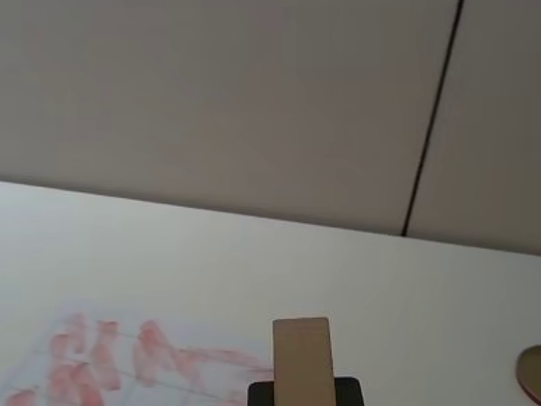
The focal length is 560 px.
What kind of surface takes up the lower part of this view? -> A plain white, flat surface.
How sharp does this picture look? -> Rather soft and slightly blurry.
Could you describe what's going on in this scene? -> A pale surface meets a grayish-beige panel with a thin dark line running down it. Faded reddish marks spread across the lower left, and a tan, block-like piece with dark parts beside it pokes up from the bottom edge. Part of a rounded, brownish object shows at the right edge.
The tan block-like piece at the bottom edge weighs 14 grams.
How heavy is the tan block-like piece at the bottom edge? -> It weighs 14 grams.
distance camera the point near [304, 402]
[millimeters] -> 157 mm
